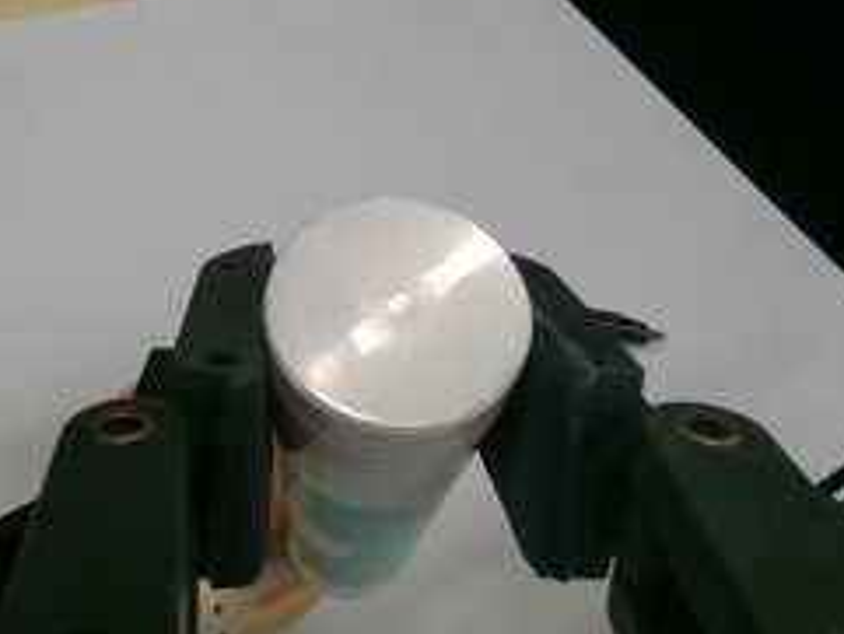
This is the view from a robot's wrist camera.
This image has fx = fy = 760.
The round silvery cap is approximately 3.1 centimetres in width.
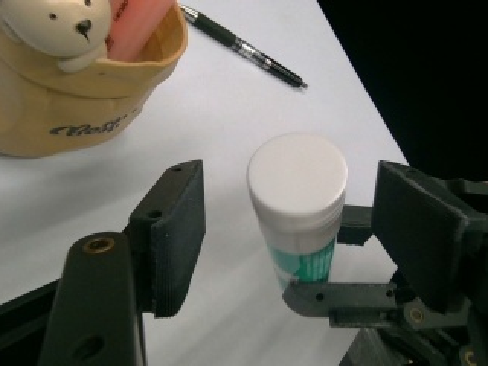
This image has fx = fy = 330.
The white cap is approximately 2.5 centimetres in width.
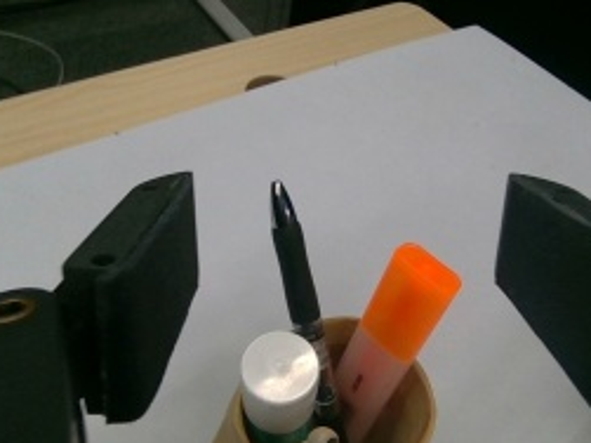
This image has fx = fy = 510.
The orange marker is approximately 2.2 centimetres in width.
